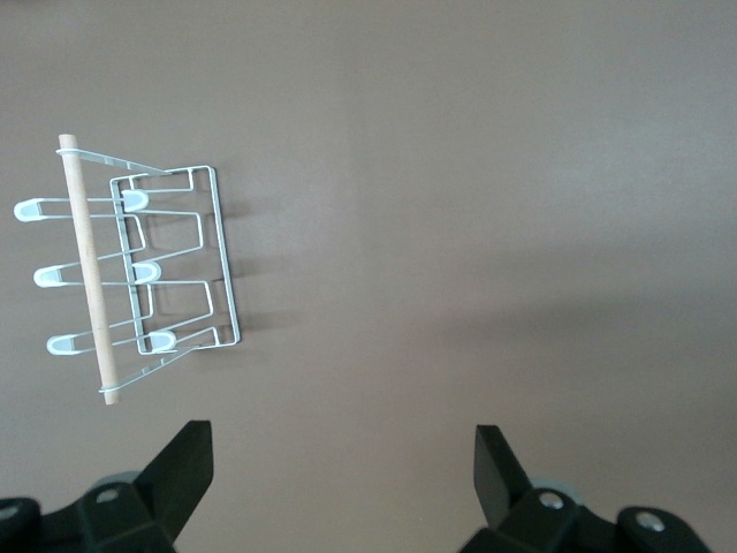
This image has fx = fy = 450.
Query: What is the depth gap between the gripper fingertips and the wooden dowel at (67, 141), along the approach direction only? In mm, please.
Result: About 242 millimeters, forward only.
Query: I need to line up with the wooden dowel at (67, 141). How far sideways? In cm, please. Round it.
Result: 26 centimeters left, more or less.
